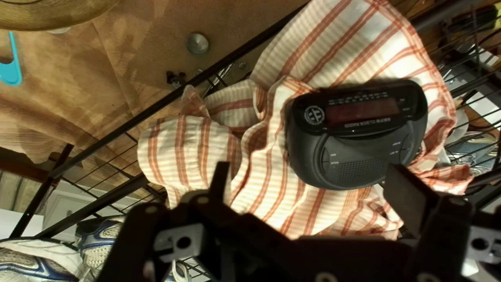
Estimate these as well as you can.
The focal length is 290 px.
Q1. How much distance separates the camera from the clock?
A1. 26.5 centimetres

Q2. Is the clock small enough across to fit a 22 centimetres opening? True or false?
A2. true

